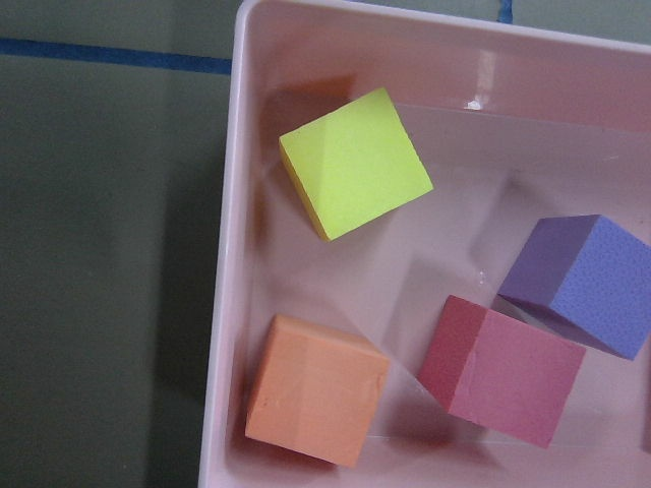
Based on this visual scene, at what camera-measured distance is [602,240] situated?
10.42 inches

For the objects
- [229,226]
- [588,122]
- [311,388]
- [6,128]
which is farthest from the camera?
[588,122]

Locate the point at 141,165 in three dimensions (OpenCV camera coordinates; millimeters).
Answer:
(-117, -52, 300)

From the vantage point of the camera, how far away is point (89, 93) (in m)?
0.30

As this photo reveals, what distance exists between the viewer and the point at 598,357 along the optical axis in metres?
0.33

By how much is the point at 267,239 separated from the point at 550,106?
201 millimetres

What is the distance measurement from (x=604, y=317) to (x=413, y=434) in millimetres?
141

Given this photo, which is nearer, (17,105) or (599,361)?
(17,105)

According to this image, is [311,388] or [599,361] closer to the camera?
[311,388]

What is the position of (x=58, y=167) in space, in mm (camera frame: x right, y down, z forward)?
(-167, -50, 295)

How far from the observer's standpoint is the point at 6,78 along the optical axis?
29.2cm

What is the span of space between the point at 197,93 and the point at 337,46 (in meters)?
0.11

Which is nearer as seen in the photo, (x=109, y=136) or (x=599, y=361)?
(x=109, y=136)

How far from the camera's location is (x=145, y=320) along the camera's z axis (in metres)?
0.30

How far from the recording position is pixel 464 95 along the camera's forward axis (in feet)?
0.97

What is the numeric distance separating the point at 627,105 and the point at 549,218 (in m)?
0.08

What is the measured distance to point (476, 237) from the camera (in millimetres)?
320

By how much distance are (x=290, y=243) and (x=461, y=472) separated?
175 millimetres

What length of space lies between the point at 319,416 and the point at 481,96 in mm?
214

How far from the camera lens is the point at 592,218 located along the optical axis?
0.886 ft

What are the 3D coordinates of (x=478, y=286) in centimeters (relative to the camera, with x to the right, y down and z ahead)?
(10.3, 2.7, 32.0)

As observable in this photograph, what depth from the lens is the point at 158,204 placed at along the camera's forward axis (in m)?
0.30

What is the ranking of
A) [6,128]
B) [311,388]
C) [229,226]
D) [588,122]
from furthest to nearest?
[588,122]
[6,128]
[311,388]
[229,226]
